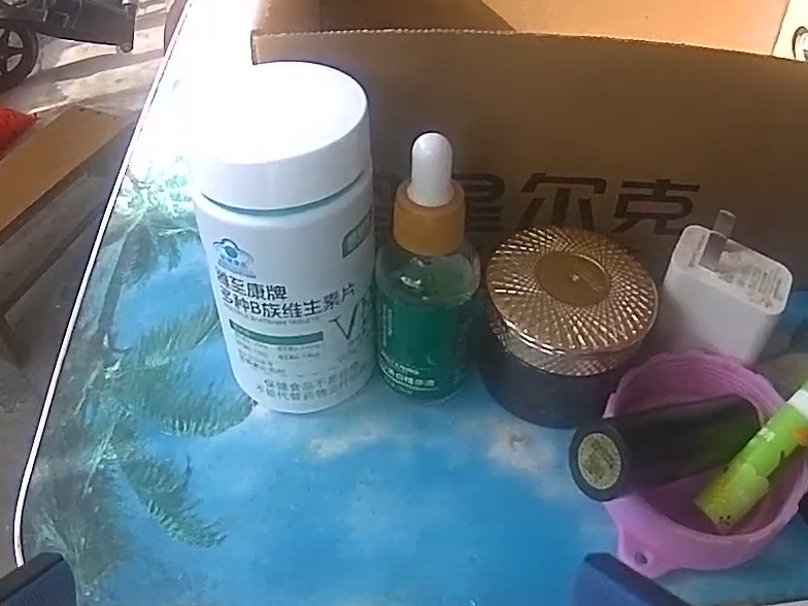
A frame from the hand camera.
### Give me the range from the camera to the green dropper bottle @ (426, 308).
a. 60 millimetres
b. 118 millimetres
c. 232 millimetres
c

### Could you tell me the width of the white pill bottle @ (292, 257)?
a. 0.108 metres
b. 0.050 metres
b

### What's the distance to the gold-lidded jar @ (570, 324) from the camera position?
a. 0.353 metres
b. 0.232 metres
b

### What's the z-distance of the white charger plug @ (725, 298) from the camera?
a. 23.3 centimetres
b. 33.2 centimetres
a

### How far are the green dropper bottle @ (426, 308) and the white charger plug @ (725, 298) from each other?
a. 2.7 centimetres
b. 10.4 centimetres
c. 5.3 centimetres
b

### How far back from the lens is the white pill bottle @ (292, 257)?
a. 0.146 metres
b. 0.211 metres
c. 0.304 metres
b

